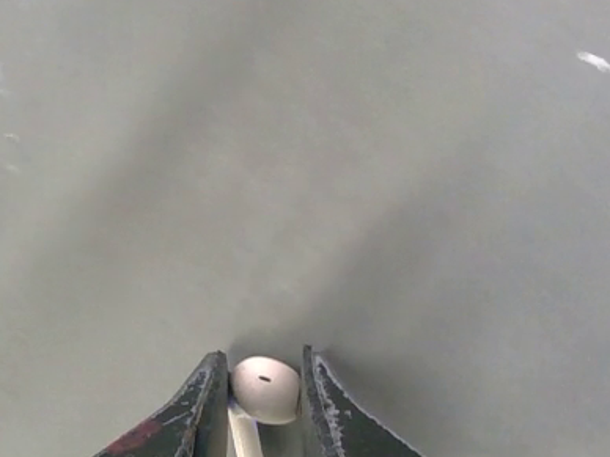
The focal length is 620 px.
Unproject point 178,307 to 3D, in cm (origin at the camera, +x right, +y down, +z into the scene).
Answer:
(-3.3, 2.0, 15.6)

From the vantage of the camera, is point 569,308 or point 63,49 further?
point 63,49

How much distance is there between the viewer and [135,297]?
15.9 centimetres

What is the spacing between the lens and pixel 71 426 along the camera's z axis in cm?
15.8

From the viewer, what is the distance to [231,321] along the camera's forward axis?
6.04 inches

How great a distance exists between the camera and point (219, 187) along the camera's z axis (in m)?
0.16

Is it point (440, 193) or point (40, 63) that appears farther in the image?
point (40, 63)

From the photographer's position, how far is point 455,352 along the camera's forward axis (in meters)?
0.14

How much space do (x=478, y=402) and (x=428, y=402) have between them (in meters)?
0.01

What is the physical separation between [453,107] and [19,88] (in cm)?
11.6

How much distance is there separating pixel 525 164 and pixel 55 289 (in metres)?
0.12

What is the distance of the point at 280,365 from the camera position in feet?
0.48

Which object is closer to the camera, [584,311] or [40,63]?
[584,311]

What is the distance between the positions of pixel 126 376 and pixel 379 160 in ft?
0.28

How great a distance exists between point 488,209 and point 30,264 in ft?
0.39

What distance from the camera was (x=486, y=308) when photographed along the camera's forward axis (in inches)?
5.64

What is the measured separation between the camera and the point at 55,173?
0.17 metres

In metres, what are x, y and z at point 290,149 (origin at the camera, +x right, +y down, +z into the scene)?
(-0.004, -0.019, 0.155)

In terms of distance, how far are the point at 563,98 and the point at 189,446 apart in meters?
0.11

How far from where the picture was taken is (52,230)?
165mm

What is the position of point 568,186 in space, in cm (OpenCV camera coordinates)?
(6.0, -0.9, 14.3)
